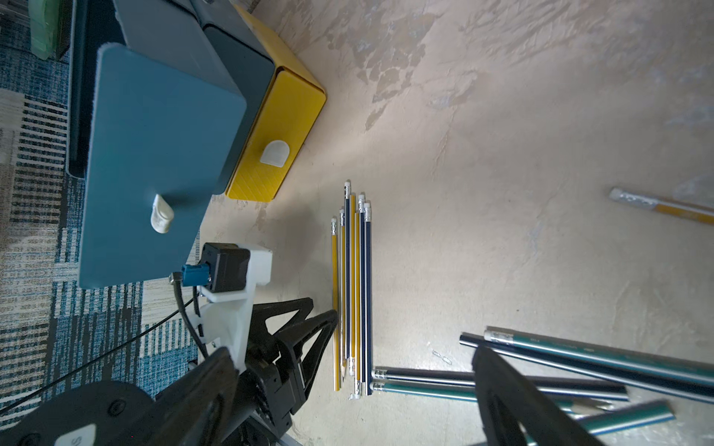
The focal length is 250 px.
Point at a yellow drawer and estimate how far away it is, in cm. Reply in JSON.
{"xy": [296, 99], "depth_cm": 30.8}
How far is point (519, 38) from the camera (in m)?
0.191
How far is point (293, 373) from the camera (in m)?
0.212
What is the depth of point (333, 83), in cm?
33.0
